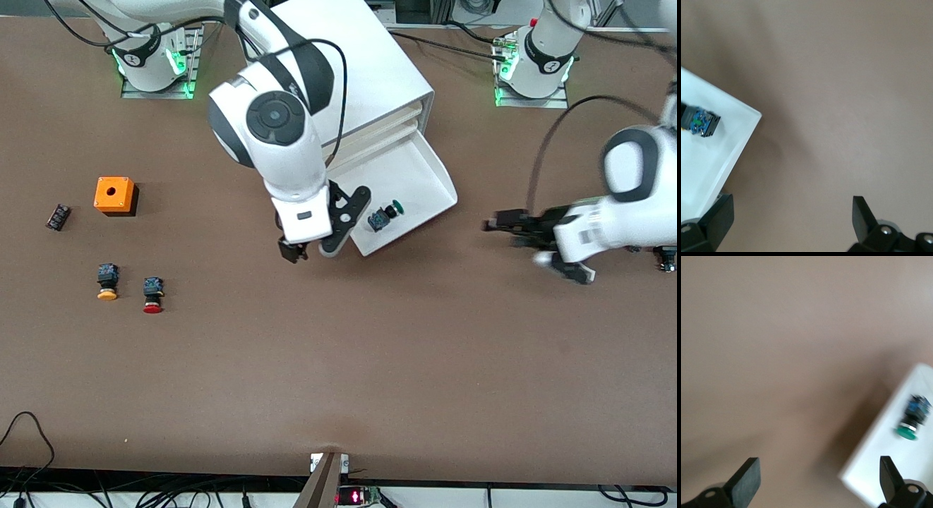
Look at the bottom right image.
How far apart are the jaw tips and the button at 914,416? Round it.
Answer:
25 cm
